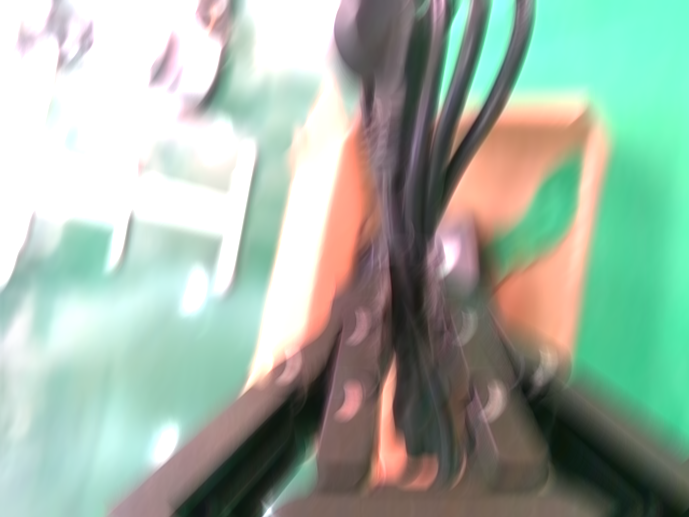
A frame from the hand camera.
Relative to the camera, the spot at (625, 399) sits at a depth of 10 inches.
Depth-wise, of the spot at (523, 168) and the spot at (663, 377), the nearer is the spot at (663, 377).
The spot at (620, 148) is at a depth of 11 inches.
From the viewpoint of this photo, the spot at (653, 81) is 11 inches away.
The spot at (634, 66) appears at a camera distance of 11 inches.
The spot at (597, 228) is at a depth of 11 inches.
